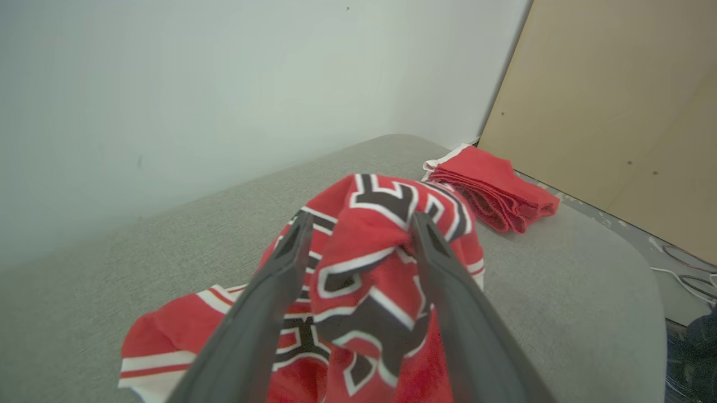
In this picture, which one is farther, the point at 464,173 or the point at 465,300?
the point at 464,173

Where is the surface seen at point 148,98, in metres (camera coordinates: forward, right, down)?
(0.354, -0.285, -0.155)

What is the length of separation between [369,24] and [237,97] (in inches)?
12.57

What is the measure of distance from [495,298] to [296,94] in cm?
47.0

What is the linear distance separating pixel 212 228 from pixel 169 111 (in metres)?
0.220

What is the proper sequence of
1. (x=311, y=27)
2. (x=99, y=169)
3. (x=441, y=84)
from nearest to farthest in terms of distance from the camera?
1. (x=99, y=169)
2. (x=311, y=27)
3. (x=441, y=84)

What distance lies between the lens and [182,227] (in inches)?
11.11

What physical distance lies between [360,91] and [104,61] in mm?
453

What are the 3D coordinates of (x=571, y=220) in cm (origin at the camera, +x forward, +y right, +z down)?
(43.1, 34.2, 1.1)

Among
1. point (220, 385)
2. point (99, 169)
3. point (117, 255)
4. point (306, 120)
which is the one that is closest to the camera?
point (220, 385)

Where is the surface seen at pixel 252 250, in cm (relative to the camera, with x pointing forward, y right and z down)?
(26.7, -10.6, 3.6)

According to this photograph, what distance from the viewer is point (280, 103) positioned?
498 millimetres

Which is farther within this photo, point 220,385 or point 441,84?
point 441,84

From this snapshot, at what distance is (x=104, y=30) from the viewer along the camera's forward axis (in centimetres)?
29.1

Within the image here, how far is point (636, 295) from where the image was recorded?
0.327 m

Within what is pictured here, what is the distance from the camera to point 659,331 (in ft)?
0.944

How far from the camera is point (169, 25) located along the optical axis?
0.332 metres

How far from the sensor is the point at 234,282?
23.4 centimetres

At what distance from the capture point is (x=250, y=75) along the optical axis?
17.11 inches

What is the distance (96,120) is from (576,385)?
1.936ft

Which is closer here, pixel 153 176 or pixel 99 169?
pixel 99 169

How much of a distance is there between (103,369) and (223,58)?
0.406 metres

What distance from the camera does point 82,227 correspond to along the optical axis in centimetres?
36.6
